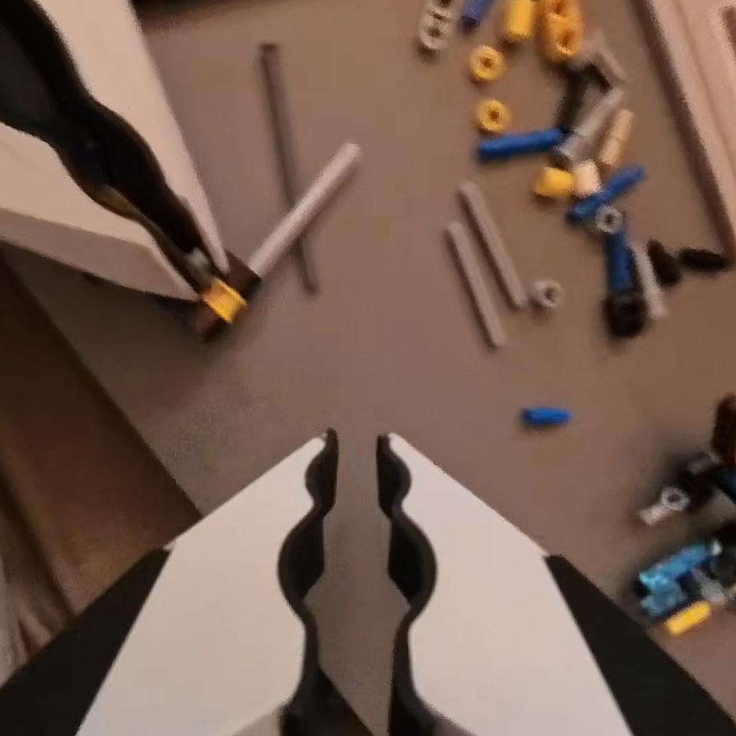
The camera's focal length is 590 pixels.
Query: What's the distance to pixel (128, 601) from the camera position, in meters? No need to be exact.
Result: Approx. 0.08 m.
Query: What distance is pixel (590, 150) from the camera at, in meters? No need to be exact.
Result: Approx. 0.20 m.
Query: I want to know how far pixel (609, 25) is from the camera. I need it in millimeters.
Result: Approx. 197 mm.
